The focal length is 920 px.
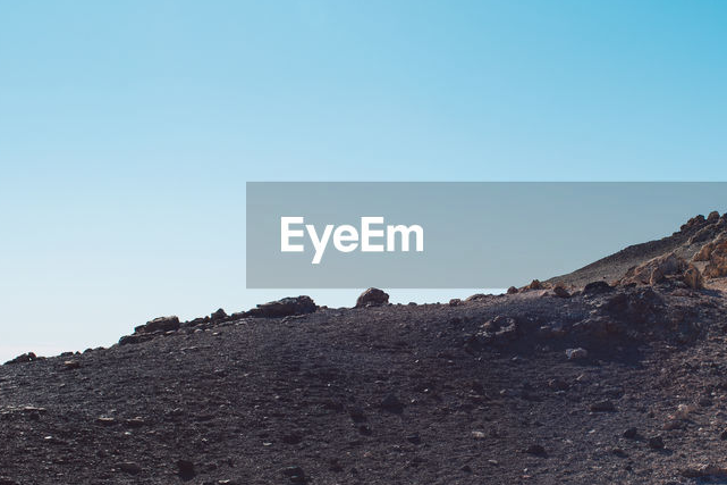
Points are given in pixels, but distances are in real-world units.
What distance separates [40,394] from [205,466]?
3588 mm

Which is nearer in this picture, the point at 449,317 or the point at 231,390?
the point at 231,390

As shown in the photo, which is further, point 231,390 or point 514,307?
point 514,307

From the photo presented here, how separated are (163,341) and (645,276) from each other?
1040 cm

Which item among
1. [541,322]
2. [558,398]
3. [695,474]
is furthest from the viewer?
[541,322]

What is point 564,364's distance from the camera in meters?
14.7

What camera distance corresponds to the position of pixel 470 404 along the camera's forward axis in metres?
13.4

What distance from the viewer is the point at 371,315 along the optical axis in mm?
17630

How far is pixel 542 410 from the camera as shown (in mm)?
13180

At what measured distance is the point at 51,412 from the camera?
12643 millimetres

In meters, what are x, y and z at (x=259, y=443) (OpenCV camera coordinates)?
(-1.31, 2.58, 12.04)

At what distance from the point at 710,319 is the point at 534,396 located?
4.18 meters

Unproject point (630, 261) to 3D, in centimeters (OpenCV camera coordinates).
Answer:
(1005, 75, 3382)

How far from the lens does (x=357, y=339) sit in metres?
16.0

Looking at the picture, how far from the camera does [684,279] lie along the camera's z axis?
1848cm

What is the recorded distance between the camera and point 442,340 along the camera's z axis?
1575cm

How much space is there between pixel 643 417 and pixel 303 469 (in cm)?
486

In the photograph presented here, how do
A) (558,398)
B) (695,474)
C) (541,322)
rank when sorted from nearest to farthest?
(695,474) → (558,398) → (541,322)

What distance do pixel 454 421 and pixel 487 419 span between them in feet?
1.59

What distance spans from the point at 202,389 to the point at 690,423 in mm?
6933

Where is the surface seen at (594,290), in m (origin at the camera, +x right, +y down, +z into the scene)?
(4.45, 0.93, 17.33)

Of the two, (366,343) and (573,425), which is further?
(366,343)

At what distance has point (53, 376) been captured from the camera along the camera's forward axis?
14765 millimetres
